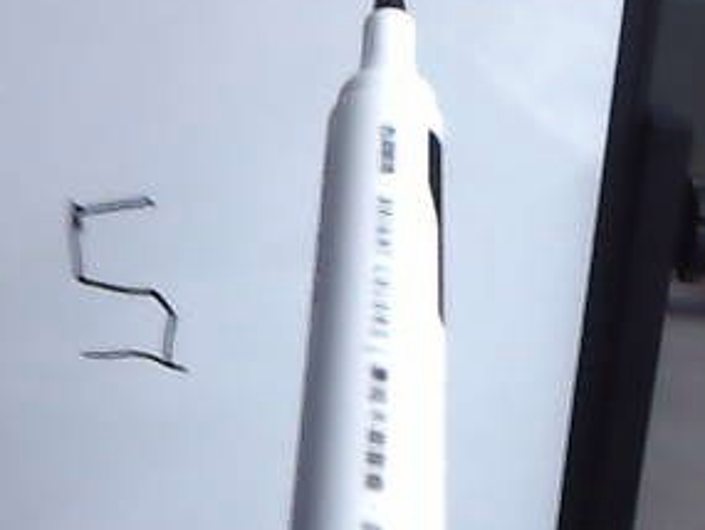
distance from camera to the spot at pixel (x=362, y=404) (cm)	11.0
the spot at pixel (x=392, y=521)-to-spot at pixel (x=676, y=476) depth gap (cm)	225.7
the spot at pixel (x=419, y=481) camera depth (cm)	10.7
